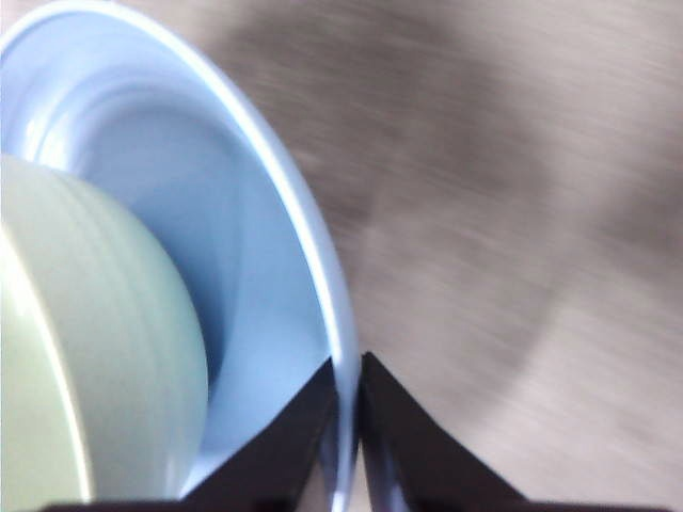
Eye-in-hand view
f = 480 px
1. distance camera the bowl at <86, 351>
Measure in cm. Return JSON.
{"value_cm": 10.0}
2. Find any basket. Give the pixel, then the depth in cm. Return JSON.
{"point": null, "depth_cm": null}
